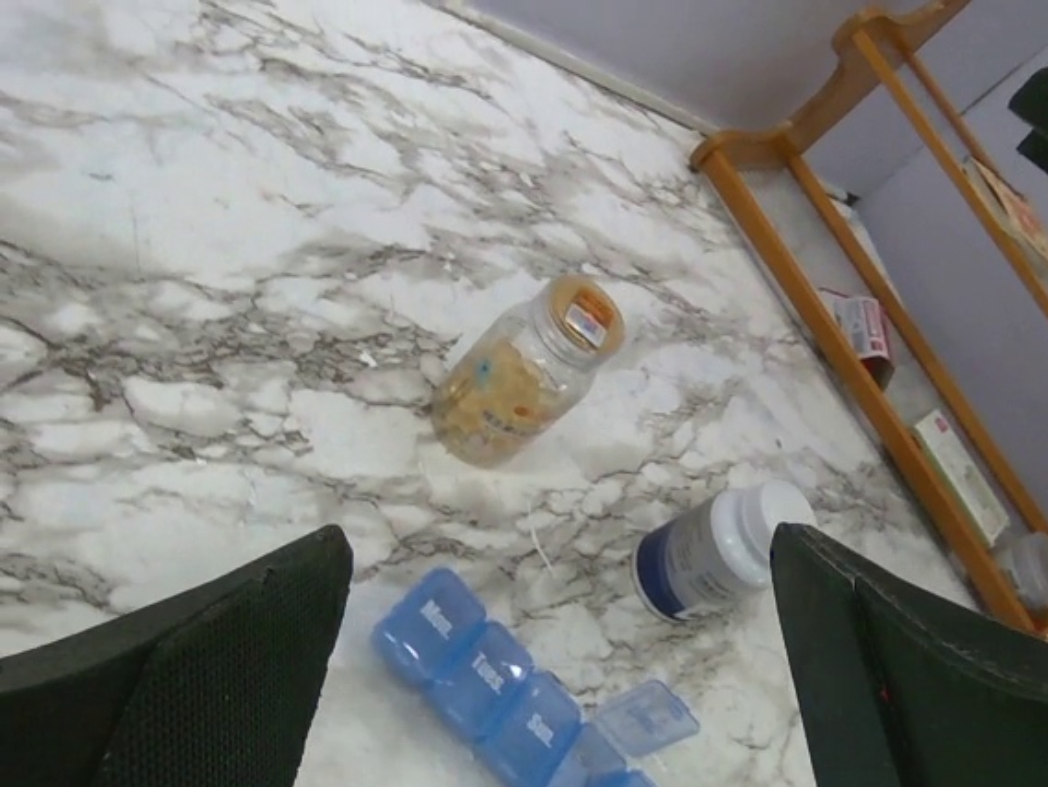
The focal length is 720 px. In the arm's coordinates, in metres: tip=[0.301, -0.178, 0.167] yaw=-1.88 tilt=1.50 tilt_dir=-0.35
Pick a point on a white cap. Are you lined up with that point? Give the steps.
White cap: at (767, 505)
Spot straight below the gripper: (319, 713)
Error right in the picture ~ 0.151 m
Error up in the picture ~ 0.093 m
Picture right, in the arm's axes = (cos(yaw), sin(yaw)) = (cos(-1.88), sin(-1.88)) = (-0.304, -0.953)
Picture up, in the arm's axes = (-sin(yaw), cos(yaw)) = (0.953, -0.304)
Move = error right * picture right + error up * picture up = 0.151 * (-0.304, -0.953) + 0.093 * (0.953, -0.304) = (0.043, -0.172) m
Goal = tip + move = (0.301, -0.178) + (0.043, -0.172) = (0.344, -0.350) m
Length of the move = sqrt(0.043**2 + (-0.172)**2) = 0.177 m
Lined up (within 0.02 m)? 0.177 >= 0.02, so no
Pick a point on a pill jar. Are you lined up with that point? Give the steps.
Pill jar: at (525, 373)
Spot straight below the gripper: (319, 713)
Error right in the picture ~ 0.034 m
Error up in the picture ~ 0.125 m
Picture right, in the arm's axes = (cos(yaw), sin(yaw)) = (cos(-1.88), sin(-1.88)) = (-0.304, -0.953)
Picture up, in the arm's axes = (-sin(yaw), cos(yaw)) = (0.953, -0.304)
Move = error right * picture right + error up * picture up = 0.034 * (-0.304, -0.953) + 0.125 * (0.953, -0.304) = (0.109, -0.070) m
Goal = tip + move = (0.301, -0.178) + (0.109, -0.070) = (0.410, -0.248) m
Length of the move = sqrt(0.109**2 + (-0.070)**2) = 0.130 m
Lined up (within 0.02 m)? 0.130 >= 0.02, so no
